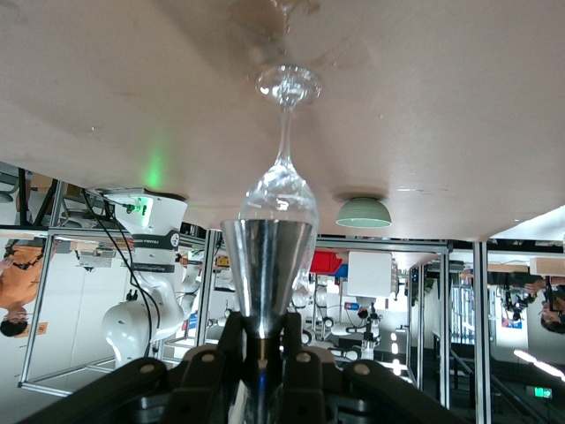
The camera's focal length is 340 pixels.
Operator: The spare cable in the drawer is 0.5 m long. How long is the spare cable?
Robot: 0.5 m
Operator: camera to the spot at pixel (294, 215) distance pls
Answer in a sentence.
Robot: As far as I can tell, the spot at pixel (294, 215) is 32.3 centimeters from the camera.
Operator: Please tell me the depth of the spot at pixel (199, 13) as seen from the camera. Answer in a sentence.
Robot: The z-distance from the camera to the spot at pixel (199, 13) is 26.2 centimeters.
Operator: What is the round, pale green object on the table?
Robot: a bowl
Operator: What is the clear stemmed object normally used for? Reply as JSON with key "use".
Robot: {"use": "drinking wine"}
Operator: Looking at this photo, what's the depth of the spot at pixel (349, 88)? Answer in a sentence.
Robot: From the lens, the spot at pixel (349, 88) is about 35.2 centimeters away.
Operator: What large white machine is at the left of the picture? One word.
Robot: robot
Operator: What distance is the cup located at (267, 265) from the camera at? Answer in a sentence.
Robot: The cup located at (267, 265) sits 14.3 centimeters from the camera.
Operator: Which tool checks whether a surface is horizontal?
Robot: a spirit level
